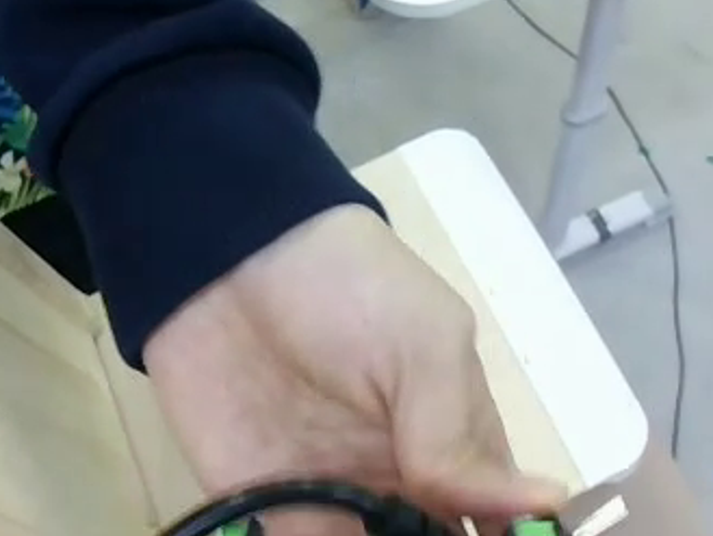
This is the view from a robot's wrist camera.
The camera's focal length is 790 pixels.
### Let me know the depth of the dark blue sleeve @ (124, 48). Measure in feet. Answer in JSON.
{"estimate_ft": 0.7}

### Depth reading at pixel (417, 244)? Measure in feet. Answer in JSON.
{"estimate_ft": 1.3}

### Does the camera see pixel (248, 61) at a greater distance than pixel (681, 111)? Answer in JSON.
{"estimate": false}

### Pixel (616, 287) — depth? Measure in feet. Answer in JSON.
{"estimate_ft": 4.5}

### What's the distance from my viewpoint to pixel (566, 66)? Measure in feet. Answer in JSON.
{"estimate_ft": 5.2}

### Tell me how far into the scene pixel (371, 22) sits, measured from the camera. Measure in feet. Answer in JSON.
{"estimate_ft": 5.5}

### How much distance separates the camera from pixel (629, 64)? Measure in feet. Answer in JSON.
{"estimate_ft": 5.2}

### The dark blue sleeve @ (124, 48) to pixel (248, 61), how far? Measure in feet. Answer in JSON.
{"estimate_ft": 0.1}

